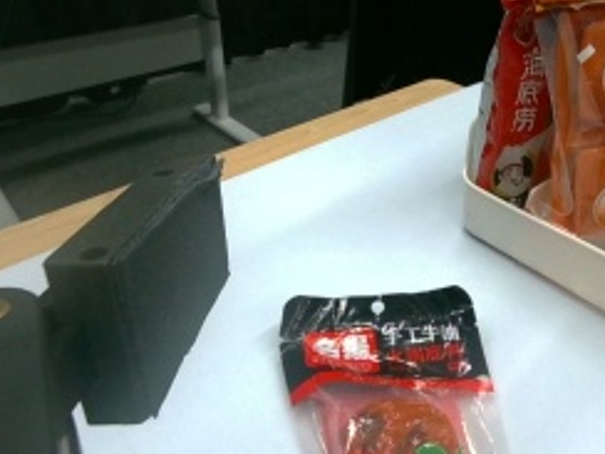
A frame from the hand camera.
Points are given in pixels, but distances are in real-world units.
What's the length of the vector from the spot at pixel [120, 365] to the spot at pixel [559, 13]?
I'd say 0.298 meters.

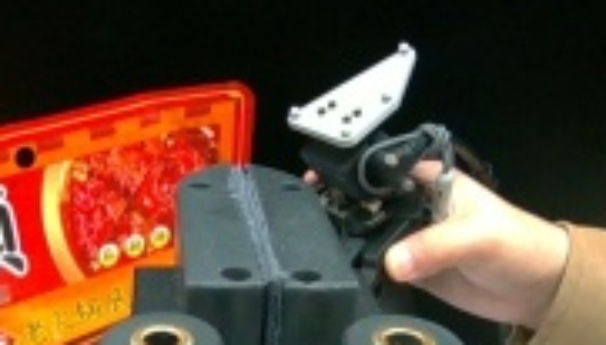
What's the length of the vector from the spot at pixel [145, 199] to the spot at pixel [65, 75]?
I'd say 1.037 meters.

